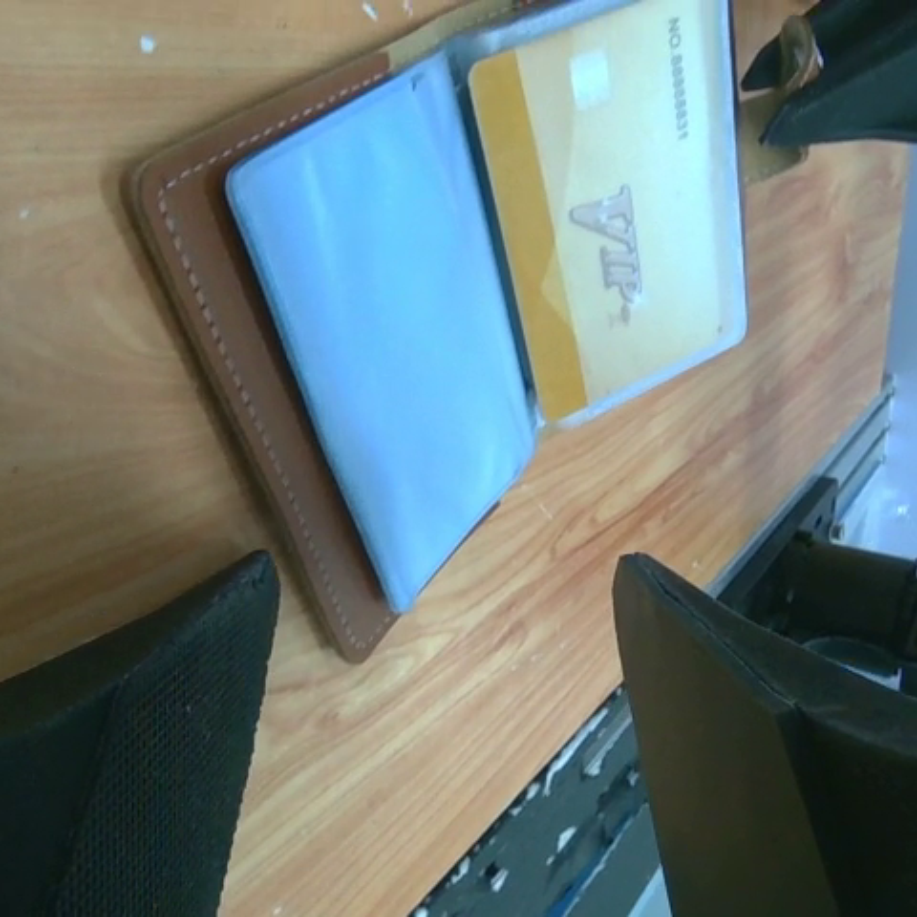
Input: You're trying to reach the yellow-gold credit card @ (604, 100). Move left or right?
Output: right
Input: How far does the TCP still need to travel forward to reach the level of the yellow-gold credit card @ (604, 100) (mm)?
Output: 91 millimeters
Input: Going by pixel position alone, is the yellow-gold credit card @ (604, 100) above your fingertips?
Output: yes
